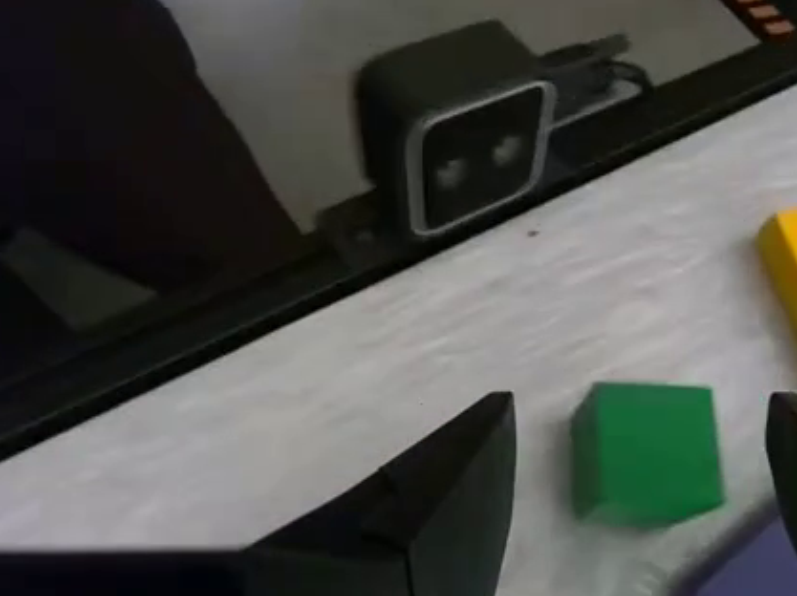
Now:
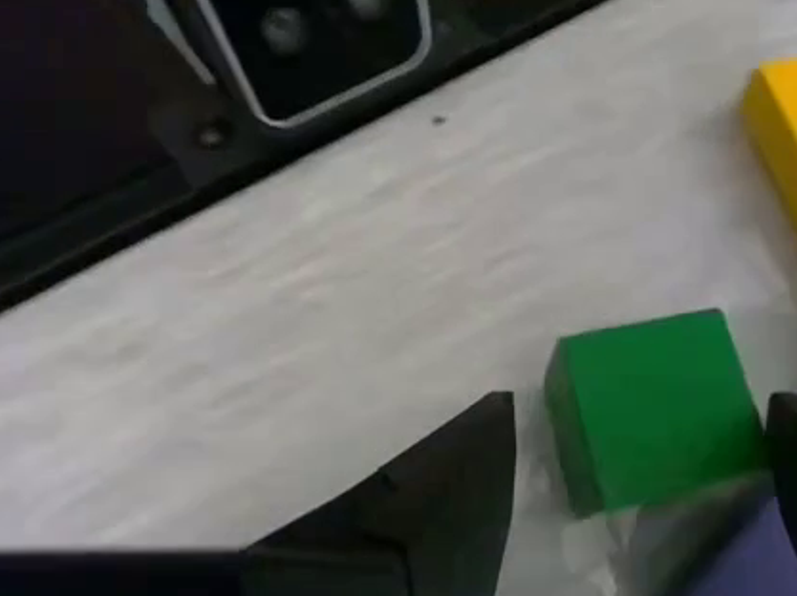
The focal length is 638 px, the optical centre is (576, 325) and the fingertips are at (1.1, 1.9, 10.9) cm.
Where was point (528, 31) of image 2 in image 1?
[602, 167]
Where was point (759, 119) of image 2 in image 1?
[771, 249]
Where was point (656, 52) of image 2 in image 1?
[695, 190]
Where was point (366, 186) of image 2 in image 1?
[479, 281]
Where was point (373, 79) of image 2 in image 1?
[495, 202]
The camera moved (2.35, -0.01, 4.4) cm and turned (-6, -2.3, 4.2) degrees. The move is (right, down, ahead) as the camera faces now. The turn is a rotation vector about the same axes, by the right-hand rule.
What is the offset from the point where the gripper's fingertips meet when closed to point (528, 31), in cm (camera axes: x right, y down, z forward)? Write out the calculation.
Same point in image 1: (602, 167)
Lens distortion: small
Without the rotation = (602, 167) rotated by (6, 2.3, -4.2) degrees = (614, 91)
Parallax in x = 614 − 528 = 86 px
Pixels from centre = 614 − 576 = 38 px
Depth = (focal length × move right − pixels from centre × move ahead) ÷ parallax = (638 × 2.35 − 38 × 4.4) ÷ 86 = (1499.3 − 167.2) ÷ 86 = 1332.1 ÷ 86 = 15.5 cm
Right of the camera = (x − centre x) × depth ÷ focal length = (528 − 576) × 15.5 ÷ 638 = -1.2 cm
Down from the camera = (y − centre y) × depth ÷ focal length = (31 − 325) × 15.5 ÷ 638 = -7.1 cm
Offset = (right, down, depth) − fingertips = (-1.2, -7.1, 15.5) − (1.1, 1.9, 10.9) = (-2.3, -9.0, 4.6) cm
Is that point where the fingertips would close? no
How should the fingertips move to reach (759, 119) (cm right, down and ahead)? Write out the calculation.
Same point in image 1: (771, 249)
Lens distortion: small
Without the rotation = (771, 249) rotated by (6, 2.3, -4.2) degrees = (795, 163)
Parallax in y = 163 − 119 = 44 px
Pixels from centre = 163 − 325 = -162 px
Depth = (focal length × move down − pixels from centre × move ahead) ÷ parallax = (638 × (-0.01) − (-162) × 4.4) ÷ 44 = (-6.38 − (-712.8)) ÷ 44 = 706.42 ÷ 44 = 16.1 cm
Right of the camera = (x − centre x) × depth ÷ focal length = (759 − 576) × 16.1 ÷ 638 = 4.6 cm
Down from the camera = (y − centre y) × depth ÷ focal length = (119 − 325) × 16.1 ÷ 638 = -5.2 cm
Offset = (right, down, depth) − fingertips = (4.6, -5.2, 16.1) − (1.1, 1.9, 10.9) = (3.5, -7.1, 5.2) cm
Is that point where the fingertips would close? no
